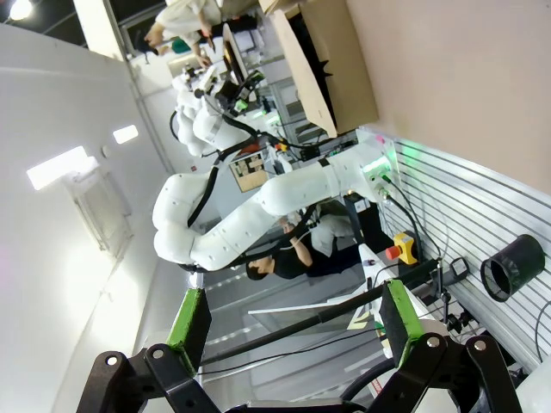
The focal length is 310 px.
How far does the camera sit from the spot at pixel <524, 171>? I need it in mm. ~249 mm
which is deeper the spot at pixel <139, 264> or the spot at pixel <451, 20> the spot at pixel <139, 264>
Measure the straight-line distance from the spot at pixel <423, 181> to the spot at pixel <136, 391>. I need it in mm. ~784 mm
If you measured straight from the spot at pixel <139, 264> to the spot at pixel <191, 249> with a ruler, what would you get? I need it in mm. ~2746 mm
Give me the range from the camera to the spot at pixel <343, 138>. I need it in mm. ~2459 mm
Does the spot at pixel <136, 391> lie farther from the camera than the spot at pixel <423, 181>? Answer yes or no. no
